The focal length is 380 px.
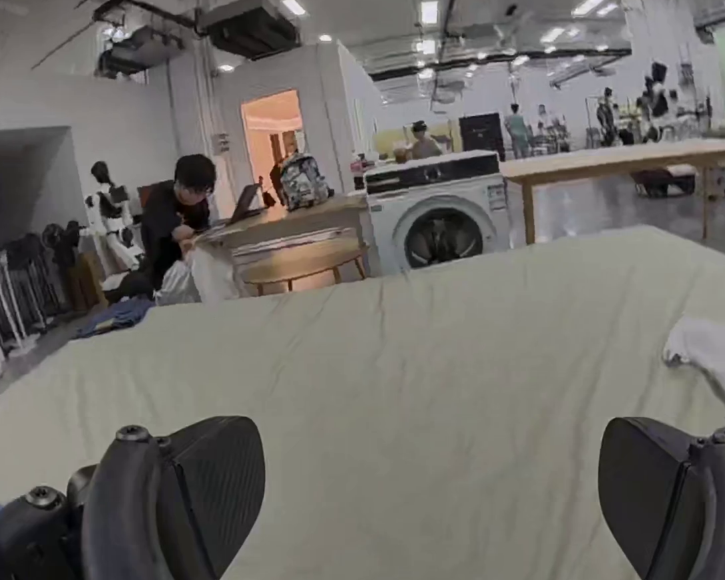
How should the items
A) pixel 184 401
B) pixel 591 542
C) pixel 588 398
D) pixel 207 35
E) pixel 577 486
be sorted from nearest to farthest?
pixel 591 542, pixel 577 486, pixel 588 398, pixel 184 401, pixel 207 35

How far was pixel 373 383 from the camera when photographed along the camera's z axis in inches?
24.33

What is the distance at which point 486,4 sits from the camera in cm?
669.8

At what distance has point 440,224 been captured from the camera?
1.616 metres

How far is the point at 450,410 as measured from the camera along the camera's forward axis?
50.7 centimetres

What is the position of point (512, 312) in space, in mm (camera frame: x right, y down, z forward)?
(297, 49, 712)

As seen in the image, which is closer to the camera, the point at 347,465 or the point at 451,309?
the point at 347,465

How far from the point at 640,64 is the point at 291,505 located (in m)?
7.450

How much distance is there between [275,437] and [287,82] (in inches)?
267.47

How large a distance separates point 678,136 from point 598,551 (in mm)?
4573

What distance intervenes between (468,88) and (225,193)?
17.926 feet

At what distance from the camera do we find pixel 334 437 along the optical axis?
0.517m

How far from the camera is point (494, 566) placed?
279mm

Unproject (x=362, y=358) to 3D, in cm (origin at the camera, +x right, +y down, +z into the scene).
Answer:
(-0.2, 12.8, 70.2)

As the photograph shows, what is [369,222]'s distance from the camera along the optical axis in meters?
1.672

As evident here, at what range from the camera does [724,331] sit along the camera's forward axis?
378 millimetres

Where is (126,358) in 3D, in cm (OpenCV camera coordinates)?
(-63.9, 19.5, 90.3)

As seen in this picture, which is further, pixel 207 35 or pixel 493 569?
pixel 207 35

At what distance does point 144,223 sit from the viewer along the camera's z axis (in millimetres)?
1813

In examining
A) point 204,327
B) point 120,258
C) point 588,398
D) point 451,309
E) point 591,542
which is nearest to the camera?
point 591,542

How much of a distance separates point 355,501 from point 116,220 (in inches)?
165.62

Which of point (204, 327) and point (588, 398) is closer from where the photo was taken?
point (588, 398)

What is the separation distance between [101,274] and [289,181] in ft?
13.631
